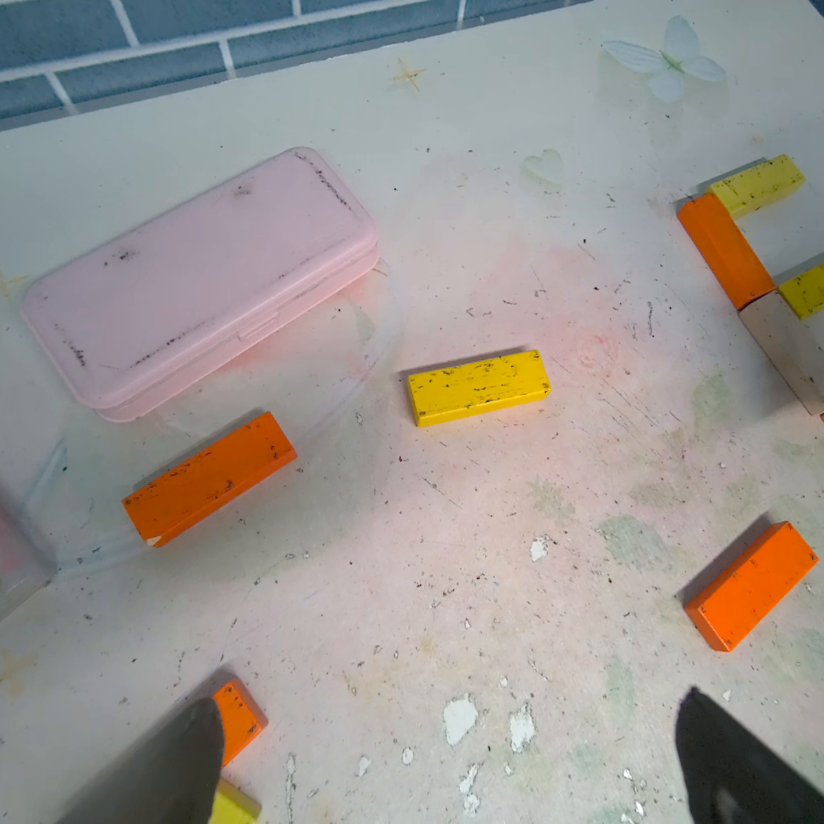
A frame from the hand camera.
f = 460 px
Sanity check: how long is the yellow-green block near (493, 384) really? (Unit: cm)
The estimate for the length of the yellow-green block near (493, 384) is 8.8 cm.

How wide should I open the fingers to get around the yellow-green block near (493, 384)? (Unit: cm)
The estimated width of the yellow-green block near (493, 384) is 3.1 cm.

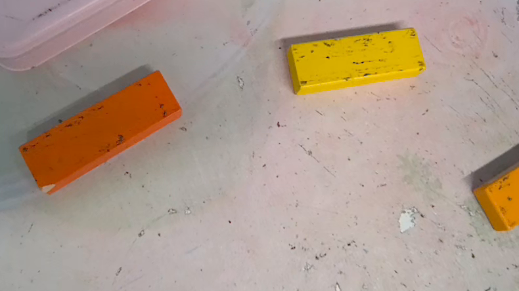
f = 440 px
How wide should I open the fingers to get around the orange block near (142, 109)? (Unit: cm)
The estimated width of the orange block near (142, 109) is 3.0 cm.

